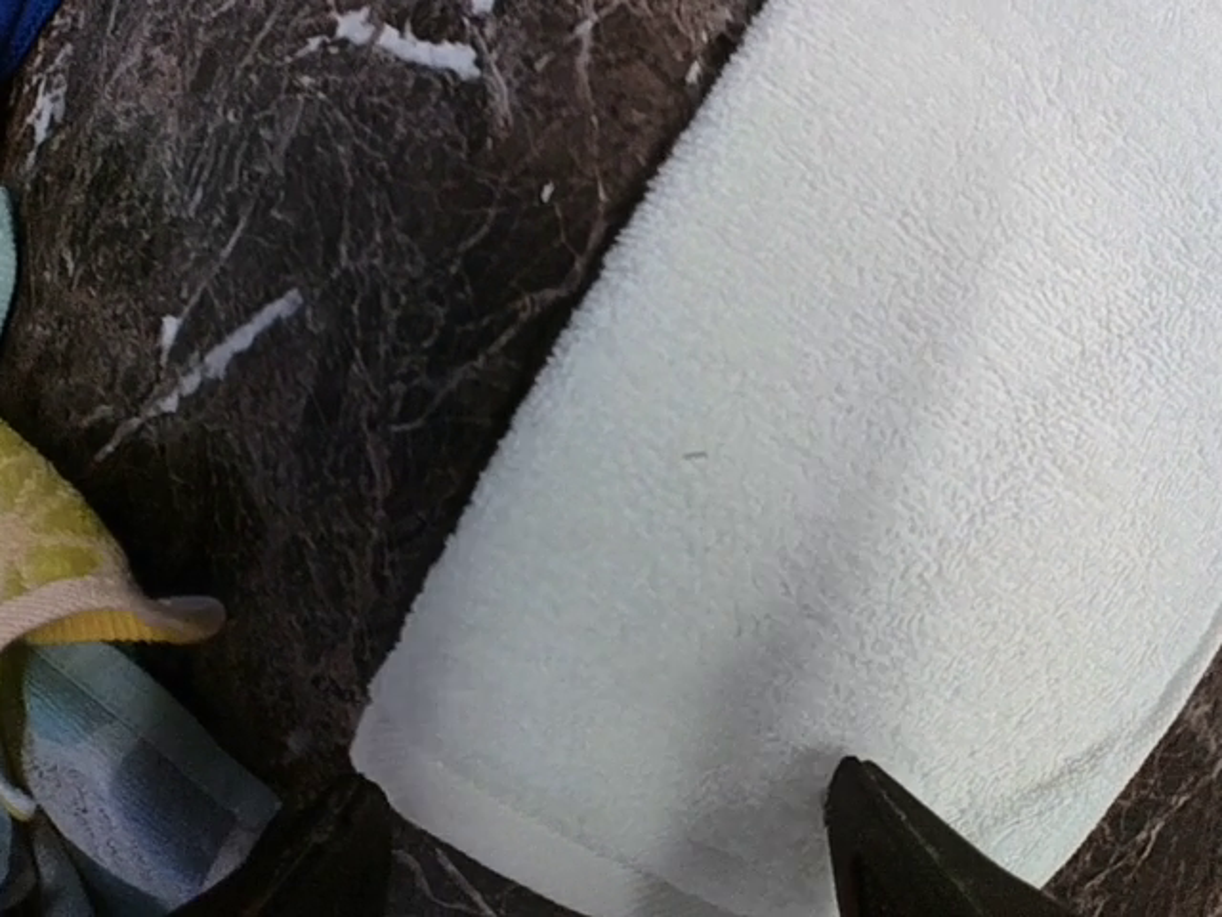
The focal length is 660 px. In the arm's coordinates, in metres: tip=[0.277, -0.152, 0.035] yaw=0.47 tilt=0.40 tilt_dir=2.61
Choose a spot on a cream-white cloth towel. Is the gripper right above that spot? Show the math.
Cream-white cloth towel: at (854, 476)
Where the gripper would land: (633, 751)
Error right in the image ≈ 0.037 m
Error up in the image ≈ 0.050 m
Image right, in the arm's axes = (cos(yaw), sin(yaw)) = (cos(0.47), sin(0.47)) = (0.892, 0.453)
Image up, in the arm's axes = (-sin(yaw), cos(yaw)) = (-0.453, 0.892)
Move = error right * image right + error up * image up = 0.037 * (0.892, 0.453) + 0.050 * (-0.453, 0.892) = (0.010, 0.061) m
Target = tip + move = (0.277, -0.152) + (0.010, 0.061) = (0.287, -0.091) m
Distance to move = sqrt(0.010^2 + 0.061^2) = 0.062 m
Lined up (within 0.02 m)? 0.062 >= 0.02, so no
